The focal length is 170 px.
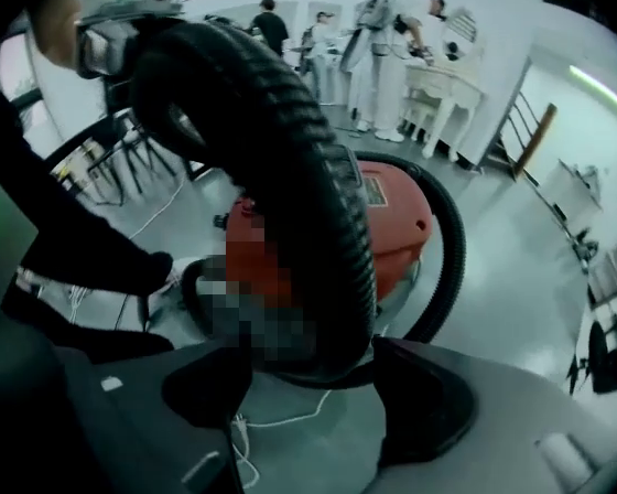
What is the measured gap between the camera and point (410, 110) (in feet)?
4.785

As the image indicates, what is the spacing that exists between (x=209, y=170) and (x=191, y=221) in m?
0.547

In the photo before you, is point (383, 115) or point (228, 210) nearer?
point (228, 210)

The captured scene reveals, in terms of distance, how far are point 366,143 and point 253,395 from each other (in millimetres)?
1814

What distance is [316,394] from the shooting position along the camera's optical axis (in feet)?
1.234

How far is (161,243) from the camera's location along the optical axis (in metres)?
0.719

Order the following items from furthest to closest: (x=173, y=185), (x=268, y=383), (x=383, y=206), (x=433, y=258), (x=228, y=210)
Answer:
(x=173, y=185) → (x=228, y=210) → (x=433, y=258) → (x=268, y=383) → (x=383, y=206)

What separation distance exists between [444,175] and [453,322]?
3.982ft

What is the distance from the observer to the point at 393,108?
3.706ft

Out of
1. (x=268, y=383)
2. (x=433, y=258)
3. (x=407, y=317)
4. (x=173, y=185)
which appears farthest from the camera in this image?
(x=173, y=185)

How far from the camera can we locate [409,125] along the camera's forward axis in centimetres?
162.2

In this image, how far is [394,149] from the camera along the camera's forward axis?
1.308 meters

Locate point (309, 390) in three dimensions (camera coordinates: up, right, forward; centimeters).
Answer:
(-40.8, 0.0, 38.2)

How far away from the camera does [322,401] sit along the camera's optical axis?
35.9 cm

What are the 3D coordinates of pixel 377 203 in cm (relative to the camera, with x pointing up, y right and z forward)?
(4.7, 7.3, 16.8)

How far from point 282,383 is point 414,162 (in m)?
1.655

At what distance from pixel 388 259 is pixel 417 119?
229.3 cm

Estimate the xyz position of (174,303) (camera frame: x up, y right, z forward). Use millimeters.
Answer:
(-220, -535, 541)

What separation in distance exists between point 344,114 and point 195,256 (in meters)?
2.551

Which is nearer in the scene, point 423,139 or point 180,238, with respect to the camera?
point 180,238

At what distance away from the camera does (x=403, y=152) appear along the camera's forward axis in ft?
4.191

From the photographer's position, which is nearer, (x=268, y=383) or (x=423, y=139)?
(x=268, y=383)

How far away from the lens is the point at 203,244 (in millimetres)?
704
